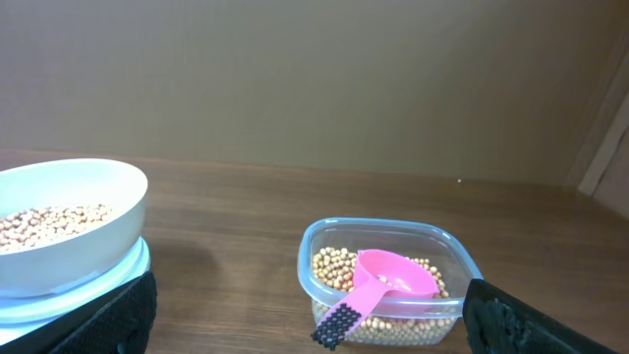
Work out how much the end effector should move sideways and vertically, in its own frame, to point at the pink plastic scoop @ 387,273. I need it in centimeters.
Right by 7.5 centimeters, down by 14.9 centimeters
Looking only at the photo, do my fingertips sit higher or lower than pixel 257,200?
Lower
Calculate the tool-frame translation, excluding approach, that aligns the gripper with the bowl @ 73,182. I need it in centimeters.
Left by 27.2 centimeters, down by 8.4 centimeters
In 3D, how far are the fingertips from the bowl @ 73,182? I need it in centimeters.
About 37.8 centimeters
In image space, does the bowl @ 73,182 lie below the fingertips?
No
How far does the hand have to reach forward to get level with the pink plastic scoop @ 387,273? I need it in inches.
About 7.0 inches
